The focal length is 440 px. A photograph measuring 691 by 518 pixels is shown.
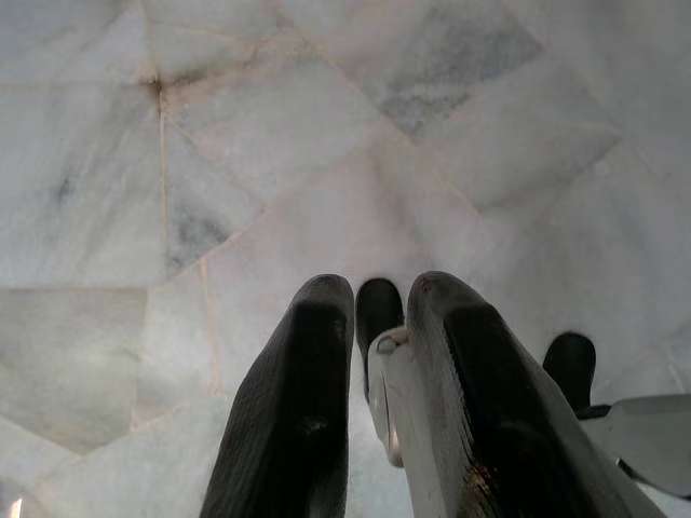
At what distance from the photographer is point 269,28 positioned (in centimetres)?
68.0

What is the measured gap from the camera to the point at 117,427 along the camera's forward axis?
0.66 meters

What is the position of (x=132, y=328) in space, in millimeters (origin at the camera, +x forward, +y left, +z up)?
(669, 332, -108)

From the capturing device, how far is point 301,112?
26.59 inches

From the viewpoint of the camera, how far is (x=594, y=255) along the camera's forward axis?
66.4 cm

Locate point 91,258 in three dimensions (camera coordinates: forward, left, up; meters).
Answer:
(0.676, 0.400, 0.000)

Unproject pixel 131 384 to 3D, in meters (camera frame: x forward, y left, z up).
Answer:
(0.665, 0.332, -0.193)

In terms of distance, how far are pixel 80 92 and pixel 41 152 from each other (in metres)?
0.11

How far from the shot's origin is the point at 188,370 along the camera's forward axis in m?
0.66

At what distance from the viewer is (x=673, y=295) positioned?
0.66m

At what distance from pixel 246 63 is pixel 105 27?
0.764 ft

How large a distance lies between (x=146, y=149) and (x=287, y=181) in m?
0.23

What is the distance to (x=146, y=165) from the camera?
677 millimetres

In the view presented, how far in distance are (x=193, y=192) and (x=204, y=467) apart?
418 millimetres

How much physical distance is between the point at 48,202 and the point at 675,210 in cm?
96.8

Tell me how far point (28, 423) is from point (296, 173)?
0.56 meters

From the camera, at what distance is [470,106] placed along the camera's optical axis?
2.207ft

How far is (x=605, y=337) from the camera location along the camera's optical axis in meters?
0.66
